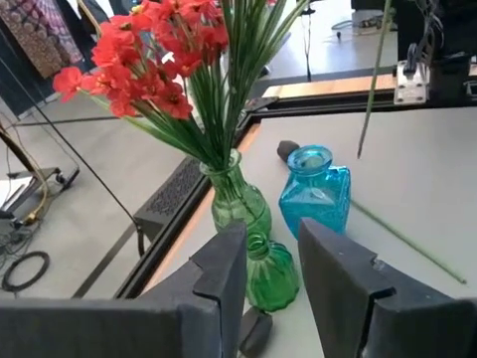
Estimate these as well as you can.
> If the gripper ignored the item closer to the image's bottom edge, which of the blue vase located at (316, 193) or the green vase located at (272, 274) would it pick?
The blue vase.
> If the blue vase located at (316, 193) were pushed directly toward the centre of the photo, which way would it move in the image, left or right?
Left.
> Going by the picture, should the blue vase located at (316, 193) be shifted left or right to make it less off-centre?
Left.
